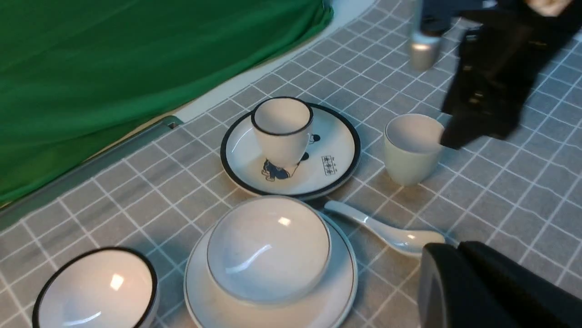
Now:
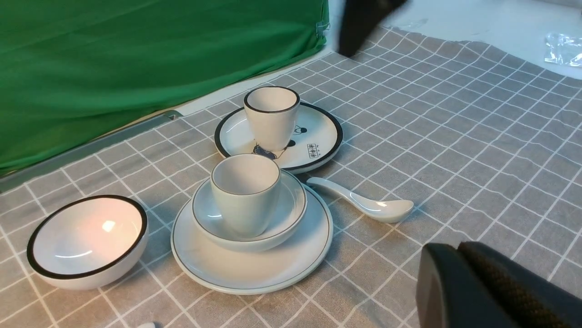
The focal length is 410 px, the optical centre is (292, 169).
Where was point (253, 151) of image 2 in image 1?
[263, 168]
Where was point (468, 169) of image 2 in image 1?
[499, 181]
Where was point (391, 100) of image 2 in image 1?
[410, 92]
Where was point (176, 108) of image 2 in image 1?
[175, 113]
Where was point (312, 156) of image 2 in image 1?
[328, 173]
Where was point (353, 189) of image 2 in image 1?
[375, 213]
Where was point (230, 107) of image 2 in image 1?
[234, 108]
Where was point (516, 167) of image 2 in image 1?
[551, 177]
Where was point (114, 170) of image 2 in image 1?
[115, 198]
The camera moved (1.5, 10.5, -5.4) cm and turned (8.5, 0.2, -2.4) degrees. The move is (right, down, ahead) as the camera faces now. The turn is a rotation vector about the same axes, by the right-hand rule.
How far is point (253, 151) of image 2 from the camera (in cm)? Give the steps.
Same point in image 1: (263, 168)
Lens distortion: small
Corrected for the turn = (263, 168) rotated by (-8.5, -0.2, 2.4) degrees = (260, 228)
Shift in y = 228 − 151 = 77 px
Pixels from centre = 228 − 169 = 59 px
Depth = (focal length × move down − pixels from centre × move ahead) / shift = (410 × 10.5 − 59 × (-5.4)) / 77 = (4305 − (-318.6)) / 77 = 4623.6 / 77 = 60.0 cm
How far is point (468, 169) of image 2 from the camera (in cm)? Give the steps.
Same point in image 1: (499, 181)
Lens distortion: small
Corrected for the turn = (499, 181) rotated by (-8.5, -0.2, 2.4) degrees = (499, 251)
Shift in y = 251 − 169 = 82 px
Pixels from centre = 251 − 169 = 82 px
Depth = (focal length × move down − pixels from centre × move ahead) / shift = (410 × 10.5 − 82 × (-5.4)) / 82 = (4305 − (-442.8)) / 82 = 4747.8 / 82 = 57.9 cm
